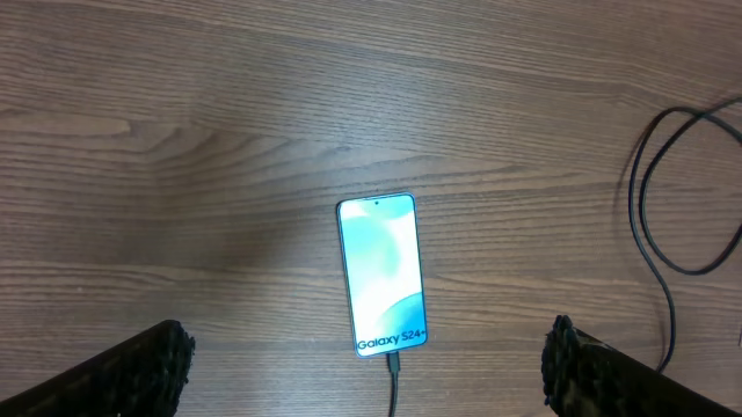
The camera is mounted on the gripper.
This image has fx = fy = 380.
- From fingertips to the phone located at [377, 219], what's the distance?
(A) 27 cm
(B) 74 cm
(C) 44 cm
- (A) 27 cm
